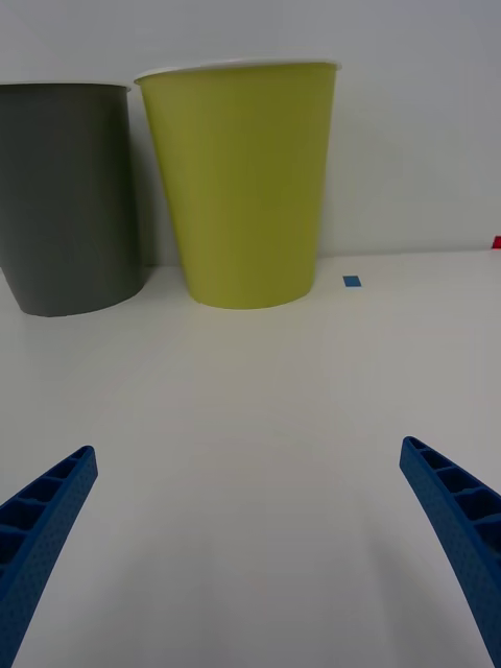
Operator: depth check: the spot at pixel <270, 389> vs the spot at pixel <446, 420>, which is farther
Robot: spot at pixel <270, 389>
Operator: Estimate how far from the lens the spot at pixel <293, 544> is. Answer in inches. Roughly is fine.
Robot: 8
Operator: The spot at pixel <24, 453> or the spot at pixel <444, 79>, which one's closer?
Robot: spot at pixel <24, 453>
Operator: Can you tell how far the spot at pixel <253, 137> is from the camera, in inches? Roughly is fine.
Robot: 14
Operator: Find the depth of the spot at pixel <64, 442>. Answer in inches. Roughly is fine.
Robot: 11
